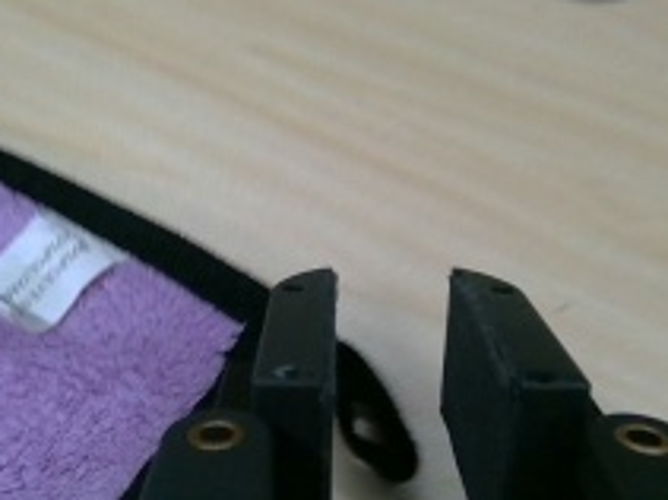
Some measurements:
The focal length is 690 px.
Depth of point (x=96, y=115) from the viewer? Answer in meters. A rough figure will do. 0.17
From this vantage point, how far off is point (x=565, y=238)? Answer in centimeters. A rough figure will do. 16
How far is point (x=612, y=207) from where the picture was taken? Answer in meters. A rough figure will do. 0.16
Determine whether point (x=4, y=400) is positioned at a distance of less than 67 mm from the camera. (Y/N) N
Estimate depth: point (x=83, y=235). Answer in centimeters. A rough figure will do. 14
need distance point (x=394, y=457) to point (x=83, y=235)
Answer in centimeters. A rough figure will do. 8
